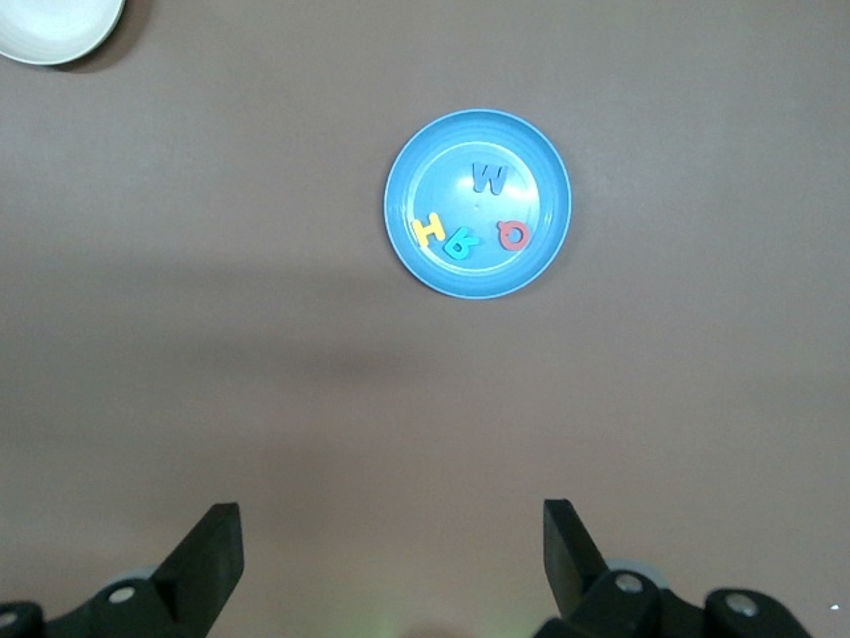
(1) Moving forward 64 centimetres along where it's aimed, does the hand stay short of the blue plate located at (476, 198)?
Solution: No
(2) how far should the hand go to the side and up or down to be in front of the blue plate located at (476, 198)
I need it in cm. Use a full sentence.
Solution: In the plane normal to the approach direction, the tool must move to align with the blue plate located at (476, 198) by 6.7 centimetres right and 14.6 centimetres up.
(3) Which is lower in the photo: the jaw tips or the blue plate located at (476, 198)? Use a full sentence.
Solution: In the photo, the jaw tips appear lower than the blue plate located at (476, 198).
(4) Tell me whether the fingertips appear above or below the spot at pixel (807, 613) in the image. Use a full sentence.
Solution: In the image, the fingertips are above the spot at pixel (807, 613).
